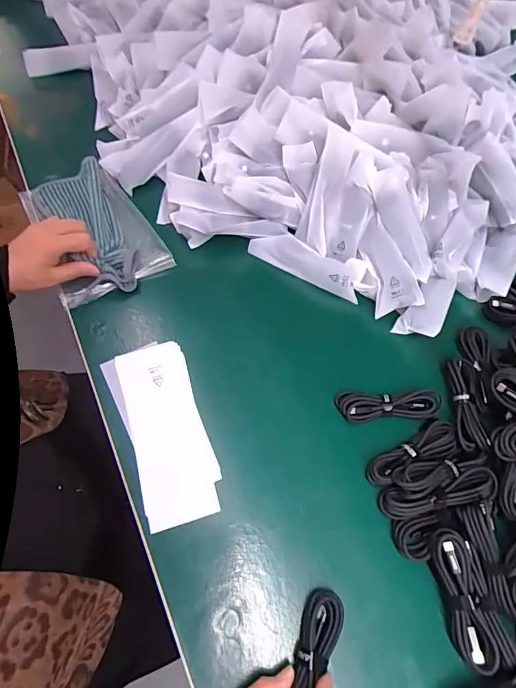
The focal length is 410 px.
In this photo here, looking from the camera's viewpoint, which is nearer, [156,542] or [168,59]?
[156,542]

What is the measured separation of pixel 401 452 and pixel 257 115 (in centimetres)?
45.9

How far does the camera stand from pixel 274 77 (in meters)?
0.567

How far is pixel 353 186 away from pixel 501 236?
0.723 feet

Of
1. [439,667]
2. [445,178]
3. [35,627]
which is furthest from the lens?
[445,178]

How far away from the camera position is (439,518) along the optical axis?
40.6 centimetres

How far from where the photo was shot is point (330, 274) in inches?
20.41

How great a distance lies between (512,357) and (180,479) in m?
0.401

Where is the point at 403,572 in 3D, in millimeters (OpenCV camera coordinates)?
(146, 230, 411)

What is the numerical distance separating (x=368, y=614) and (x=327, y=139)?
53.0 cm

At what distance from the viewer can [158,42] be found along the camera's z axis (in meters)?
0.645

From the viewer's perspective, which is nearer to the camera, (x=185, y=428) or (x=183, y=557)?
(x=183, y=557)

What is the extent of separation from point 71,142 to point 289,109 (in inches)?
13.50

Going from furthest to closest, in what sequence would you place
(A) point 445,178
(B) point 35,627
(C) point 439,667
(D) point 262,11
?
(D) point 262,11
(A) point 445,178
(C) point 439,667
(B) point 35,627

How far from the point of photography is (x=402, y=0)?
0.717m

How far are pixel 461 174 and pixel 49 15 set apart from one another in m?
0.774

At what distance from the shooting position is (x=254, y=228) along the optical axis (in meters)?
0.541

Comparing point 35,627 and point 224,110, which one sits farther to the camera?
point 224,110

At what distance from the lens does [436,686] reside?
359 mm

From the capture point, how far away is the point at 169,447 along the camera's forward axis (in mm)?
441

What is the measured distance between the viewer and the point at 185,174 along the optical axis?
57.0cm

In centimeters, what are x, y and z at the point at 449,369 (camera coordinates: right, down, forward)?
(22.2, 2.9, 47.6)

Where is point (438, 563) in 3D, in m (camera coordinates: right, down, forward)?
(0.165, 0.201, 0.375)
